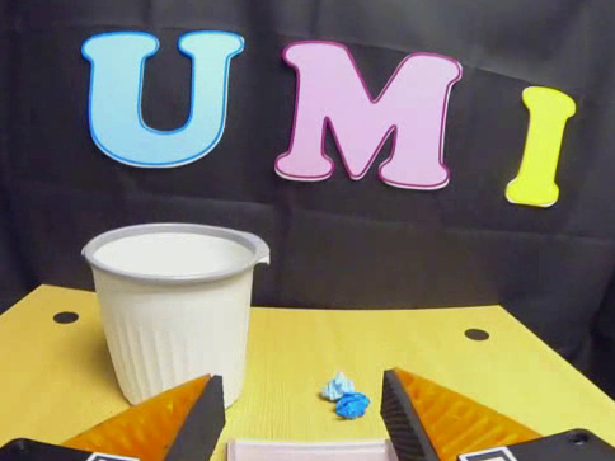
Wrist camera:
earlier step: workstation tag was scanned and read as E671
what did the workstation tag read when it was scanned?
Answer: the workstation tag read E671.
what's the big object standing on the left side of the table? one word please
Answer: bin
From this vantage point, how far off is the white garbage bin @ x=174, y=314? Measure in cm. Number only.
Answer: 40.9
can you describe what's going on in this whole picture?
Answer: a white bin with a grey rim stands on a yellowish wooden table, with two small crumpled blue bits to its right. behind it is a black cloth with a blue u, a pink m and a yellow i on it. two black and orange gripper fingers reach in from the bottom, with the edge of something pale pink between them.
